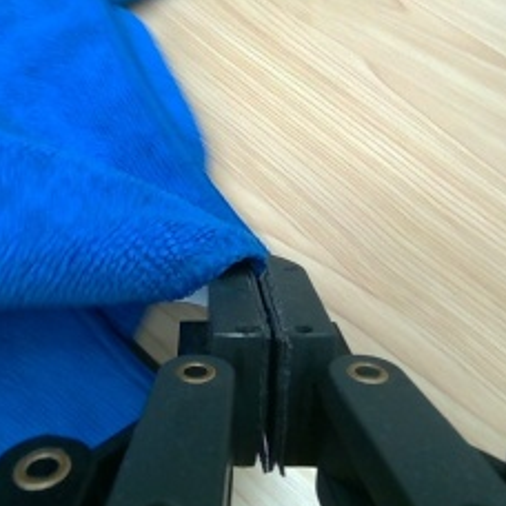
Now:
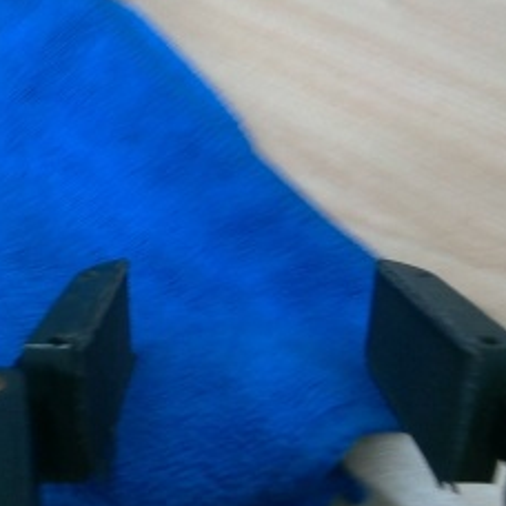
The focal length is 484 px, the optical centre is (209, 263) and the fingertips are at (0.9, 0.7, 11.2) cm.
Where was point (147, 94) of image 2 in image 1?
[134, 96]
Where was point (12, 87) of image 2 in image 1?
[19, 62]
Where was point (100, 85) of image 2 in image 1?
[92, 80]
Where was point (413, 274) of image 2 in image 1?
[282, 267]
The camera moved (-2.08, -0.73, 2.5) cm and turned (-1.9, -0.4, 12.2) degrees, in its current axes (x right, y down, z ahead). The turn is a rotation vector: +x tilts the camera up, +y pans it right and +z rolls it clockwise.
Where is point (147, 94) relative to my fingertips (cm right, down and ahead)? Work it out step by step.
Match in image 1: (134, 96)
Lens distortion: small
Corrected for the turn = (134, 96) rotated by (1.9, 0.4, -12.2) degrees = (101, 98)
Disparity in x = 101 - 147 = -46 px
Pixels from centre = 101 - 209 = -108 px
Depth = (focal length · move right - pixels from centre · move ahead) / disparity = (484 · (-2.08) - (-108) · 2.5) / (-46) = (-1006.72 - (-270)) / (-46) = -736.72 / (-46) = 16.0 cm
Right of the camera = (x - centre x) · depth / focal length = (147 - 209) · 16.0 / 484 = -2.0 cm
Down from the camera = (y - centre y) · depth / focal length = (94 - 263) · 16.0 / 484 = -5.6 cm
From the fingertips = (right, down, depth) - fingertips = (-2.0, -5.6, 16.0) - (0.9, 0.7, 11.2) = (-2.9, -6.3, 4.8) cm
Would closing now pinch that exact spot? no
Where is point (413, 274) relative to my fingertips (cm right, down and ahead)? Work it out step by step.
Match in image 1: (282, 267)
Lens distortion: small
Corrected for the turn = (282, 267) rotated by (1.9, 0.4, -12.2) degrees = (283, 235)
Disparity in x = 283 - 413 = -130 px
Pixels from centre = 283 - 209 = 74 px
Depth = (focal length · move right - pixels from centre · move ahead) / disparity = (484 · (-2.08) - 74 · 2.5) / (-130) = (-1006.72 - 185) / (-130) = -1191.72 / (-130) = 9.2 cm
Right of the camera = (x - centre x) · depth / focal length = (413 - 209) · 9.2 / 484 = 3.9 cm
Down from the camera = (y - centre y) · depth / focal length = (274 - 263) · 9.2 / 484 = 0.2 cm
From the fingertips = (right, down, depth) - fingertips = (3.9, 0.2, 9.2) - (0.9, 0.7, 11.2) = (3.0, -0.5, -2.0) cm
Would closing now pinch that exact spot? maybe
